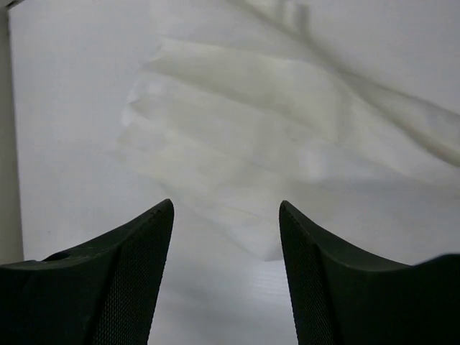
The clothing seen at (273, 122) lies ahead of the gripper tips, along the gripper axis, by 0.154 m.
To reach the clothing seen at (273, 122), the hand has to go right.
